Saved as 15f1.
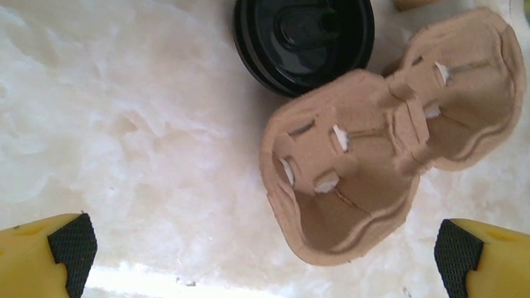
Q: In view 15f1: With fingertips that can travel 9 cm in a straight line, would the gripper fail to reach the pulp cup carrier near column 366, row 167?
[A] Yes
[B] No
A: A
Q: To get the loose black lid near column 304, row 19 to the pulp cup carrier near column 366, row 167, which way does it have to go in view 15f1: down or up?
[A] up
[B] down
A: B
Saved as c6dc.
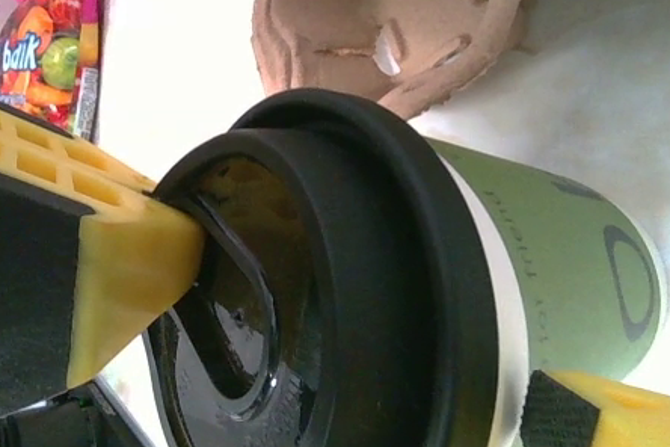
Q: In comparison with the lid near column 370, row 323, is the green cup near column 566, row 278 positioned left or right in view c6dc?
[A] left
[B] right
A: B
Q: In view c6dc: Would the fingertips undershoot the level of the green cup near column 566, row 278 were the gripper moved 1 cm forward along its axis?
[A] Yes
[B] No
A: A
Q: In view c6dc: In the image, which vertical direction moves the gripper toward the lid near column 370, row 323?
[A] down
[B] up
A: B
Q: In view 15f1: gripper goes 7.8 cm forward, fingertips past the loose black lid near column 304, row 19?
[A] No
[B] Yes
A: A
